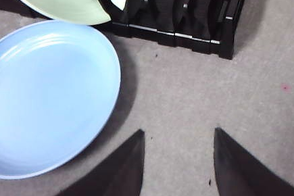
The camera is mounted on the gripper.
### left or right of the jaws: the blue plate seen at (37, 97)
Left.

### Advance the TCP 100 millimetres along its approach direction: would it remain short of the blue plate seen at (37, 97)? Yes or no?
Yes.

